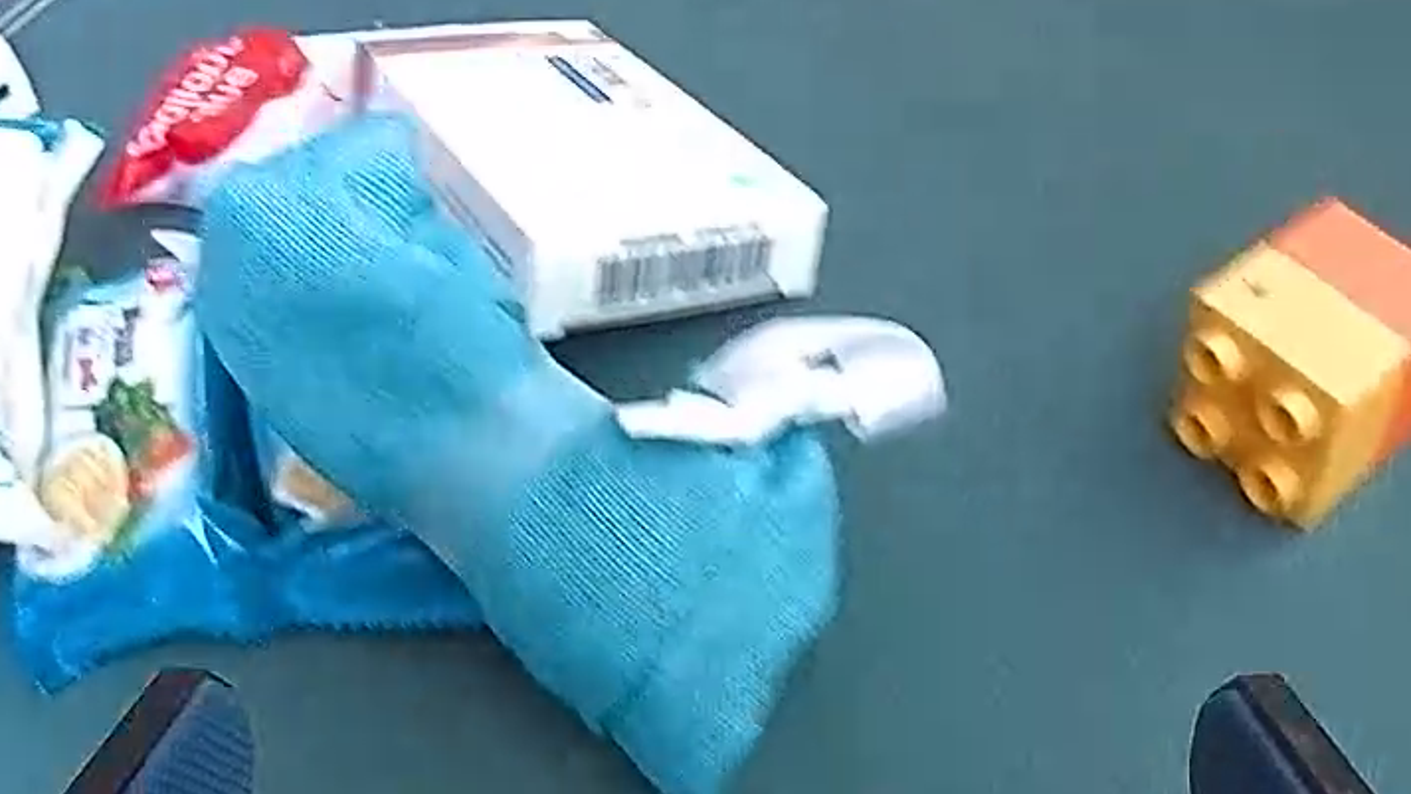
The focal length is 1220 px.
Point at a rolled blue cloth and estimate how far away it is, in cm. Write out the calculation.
Pixel: (519, 440)
Endpoints: (250, 164), (792, 665)
Span in the image = sqrt((792 - 250)^2 + (665 - 164)^2) = 738 px
Physical span ≈ 10.1 cm
Depth = focal length * physical span / span in the image = 1220 * 10.1 / 738 = 16.7 cm
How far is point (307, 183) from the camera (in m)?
0.161
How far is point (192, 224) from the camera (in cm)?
29.6
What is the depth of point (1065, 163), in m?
0.261
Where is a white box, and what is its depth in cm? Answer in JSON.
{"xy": [598, 183], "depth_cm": 22.6}
